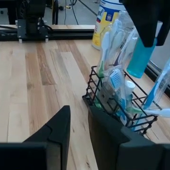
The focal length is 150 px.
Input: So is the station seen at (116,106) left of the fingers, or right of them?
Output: Right.
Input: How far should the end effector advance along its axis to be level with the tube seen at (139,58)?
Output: Approximately 14.9 centimeters.
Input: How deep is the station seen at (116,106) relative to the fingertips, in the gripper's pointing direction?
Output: Approximately 15.2 centimeters.
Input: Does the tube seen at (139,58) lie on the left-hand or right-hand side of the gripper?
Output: Right.
